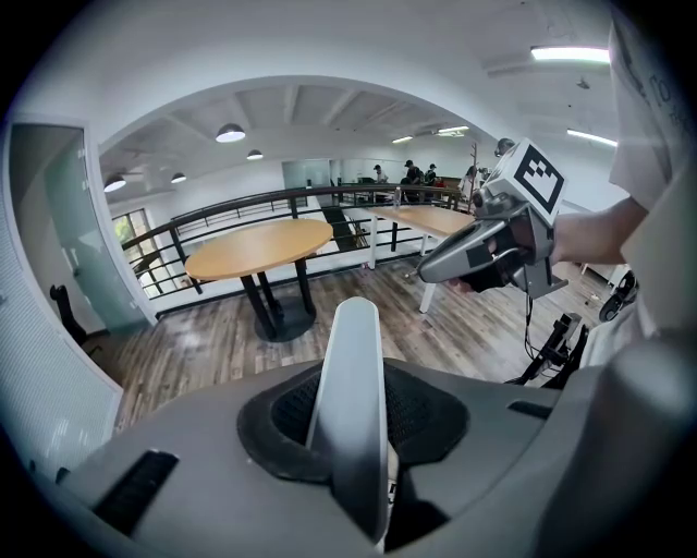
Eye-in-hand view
Prompt: Next, the distance between the round wooden table at (256, 242) and the railing at (217, 207).
(a) 2.12 metres
(b) 1.44 metres
(c) 0.98 metres
(d) 3.12 metres
Response: c

Prompt: How far would I have to move to get from point (423, 196) to point (219, 288) in a straight line?
(a) 7.37 metres
(b) 4.06 metres
Response: b

Prompt: What's the z-distance of the railing at (217, 207) from the camera?
(a) 2.20 metres
(b) 0.78 metres
(c) 1.31 metres
Response: c

Prompt: Give me the direct distance from point (346, 281) to point (280, 334).
(a) 0.47 metres
(b) 0.24 metres
(c) 0.92 metres
Response: c

Prompt: Say which is more distant from the camera: point (423, 196) or the round wooden table at (256, 242).
(a) point (423, 196)
(b) the round wooden table at (256, 242)
Response: a

Prompt: How much distance separates the camera from point (297, 295)?
(a) 0.90 metres
(b) 1.68 metres
Response: b

Prompt: Range to point (280, 334)?
(a) 1.24 metres
(b) 2.35 metres
Response: a

